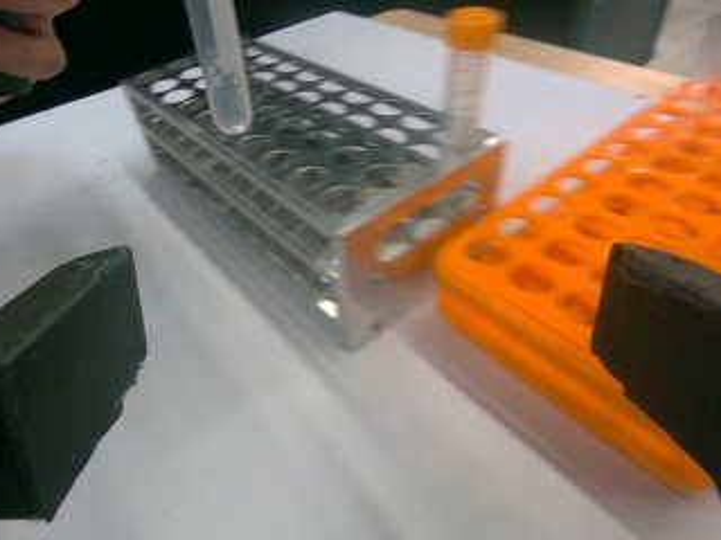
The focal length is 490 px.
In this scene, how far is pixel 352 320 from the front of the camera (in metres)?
0.224

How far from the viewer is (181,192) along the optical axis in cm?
35.1

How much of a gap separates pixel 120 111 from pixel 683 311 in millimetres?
502

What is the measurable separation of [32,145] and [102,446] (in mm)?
338

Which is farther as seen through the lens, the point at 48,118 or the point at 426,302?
the point at 48,118

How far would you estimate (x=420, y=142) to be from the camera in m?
0.232

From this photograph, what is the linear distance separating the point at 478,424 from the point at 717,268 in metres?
0.111

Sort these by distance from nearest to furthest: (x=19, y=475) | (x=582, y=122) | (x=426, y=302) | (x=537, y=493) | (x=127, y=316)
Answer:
(x=19, y=475), (x=127, y=316), (x=537, y=493), (x=426, y=302), (x=582, y=122)

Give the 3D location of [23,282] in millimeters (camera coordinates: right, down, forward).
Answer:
(-209, 8, 290)

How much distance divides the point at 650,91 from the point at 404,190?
1.213 ft

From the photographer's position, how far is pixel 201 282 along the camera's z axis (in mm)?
281

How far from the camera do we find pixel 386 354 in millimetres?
236

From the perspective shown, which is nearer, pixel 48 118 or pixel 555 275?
pixel 555 275

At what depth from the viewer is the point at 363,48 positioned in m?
0.527

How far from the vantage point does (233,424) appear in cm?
21.3

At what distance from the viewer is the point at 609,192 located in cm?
23.6

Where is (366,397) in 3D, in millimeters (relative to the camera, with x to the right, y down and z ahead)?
(2, 57, 220)

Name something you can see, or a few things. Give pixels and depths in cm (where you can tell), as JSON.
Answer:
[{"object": "orange rack", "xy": [573, 271], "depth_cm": 20.0}, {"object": "metal rack", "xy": [278, 210]}]
